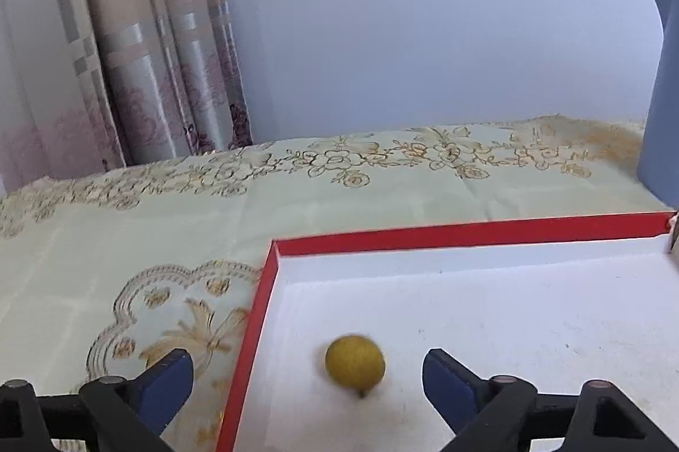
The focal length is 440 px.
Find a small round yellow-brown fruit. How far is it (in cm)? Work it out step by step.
Pixel: (356, 364)
Edge pixels: (333, 340), (377, 384)
Apparent span = sqrt((377 - 333)**2 + (384 - 340)**2) = 62 px
True span ~ 3.2 cm
Depth = focal length * true span / apparent span = 440 * 3.2 / 62 = 22.7 cm
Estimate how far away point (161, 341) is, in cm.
27.2
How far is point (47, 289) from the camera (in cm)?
33.6
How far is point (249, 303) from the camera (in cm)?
29.3
